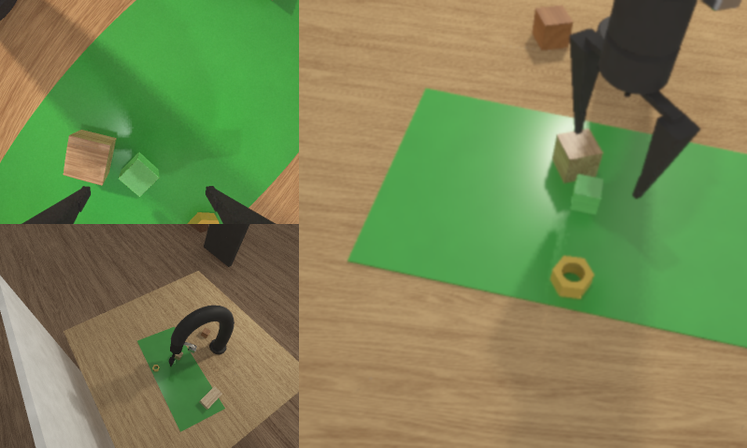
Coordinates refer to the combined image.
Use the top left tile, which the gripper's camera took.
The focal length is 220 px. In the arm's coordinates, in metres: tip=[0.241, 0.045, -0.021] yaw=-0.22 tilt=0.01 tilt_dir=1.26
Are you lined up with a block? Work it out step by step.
Block: pixel (139, 174)
Spot straight below the gripper: (148, 174)
Offset right in the image ≈ -0.007 m
Offset up in the image ≈ -0.001 m
Image right, in the arm's axes = (cos(yaw), sin(yaw)) = (cos(-0.22), sin(-0.22)) = (0.976, -0.218)
Image up, in the arm's axes = (-sin(yaw), cos(yaw)) = (0.218, 0.976)
Move = offset right × image right + offset up × image up = -0.007 × (0.976, -0.218) + (-0.001) × (0.218, 0.976) = (-0.007, 0.001) m
Target = tip + move = (0.241, 0.045) + (-0.007, 0.001) = (0.234, 0.046) m
Distance to move = √((-0.007)² + 0.001²) = 0.007 m
Lined up (within 0.02 m)? 0.007 < 0.02, so yes
